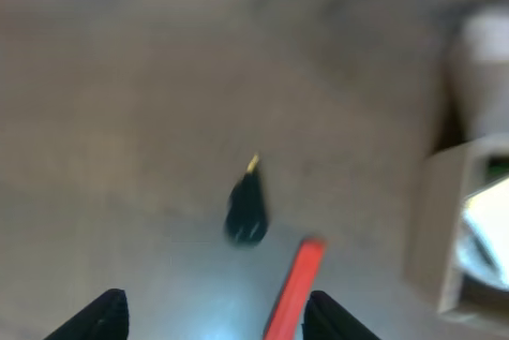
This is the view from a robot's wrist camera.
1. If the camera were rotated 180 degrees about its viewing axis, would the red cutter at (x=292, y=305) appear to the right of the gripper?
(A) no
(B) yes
A
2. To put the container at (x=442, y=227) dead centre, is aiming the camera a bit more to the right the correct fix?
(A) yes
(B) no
A
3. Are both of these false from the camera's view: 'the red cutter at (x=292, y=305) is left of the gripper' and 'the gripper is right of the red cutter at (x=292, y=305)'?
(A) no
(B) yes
B
